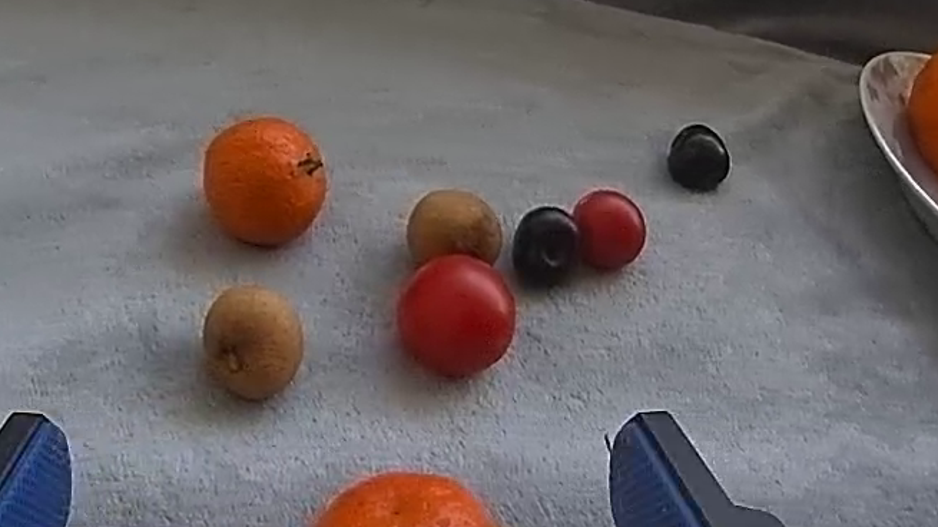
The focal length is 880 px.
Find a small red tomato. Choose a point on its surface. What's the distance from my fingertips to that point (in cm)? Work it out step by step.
Where the fingertips would meet: pixel (340, 421), depth ~ 13.1 cm
Small red tomato: pixel (457, 310), depth ~ 22.5 cm
Ahead = object depth - fingertip depth = 22.5 - 13.1 = 9.4 cm
Right of the fingertips ~ 3.0 cm
Down from the fingertips ~ -0.4 cm
Total distance = sqrt(ahead**2 + right**2 + down**2) = sqrt(9.4**2 + 3.0**2 + (-0.4)**2) = 9.9 cm
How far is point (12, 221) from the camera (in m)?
0.247
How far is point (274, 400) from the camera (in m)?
0.218
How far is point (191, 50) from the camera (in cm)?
32.6
